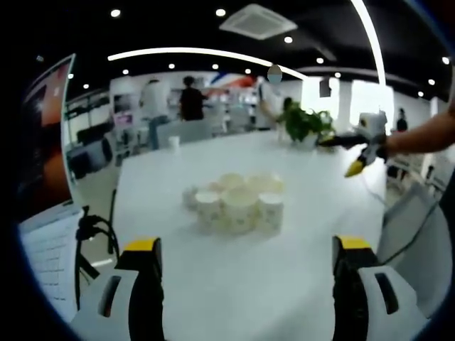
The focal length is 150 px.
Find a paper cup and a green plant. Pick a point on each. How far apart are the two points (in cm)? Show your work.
Paper cup: at (271, 206), depth ≈ 28.2 cm
Green plant: at (301, 123), depth ≈ 83.6 cm
Gap in the image plane ≈ 47.9 cm
Depth gap = 83.6 - 28.2 = 55.4 cm
Distance = √(gap in the image plane² + depth gap²) = √(47.9² + 55.4²) = 73.2 cm
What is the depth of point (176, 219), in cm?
34.6
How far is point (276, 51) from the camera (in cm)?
323.4
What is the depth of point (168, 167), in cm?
65.9
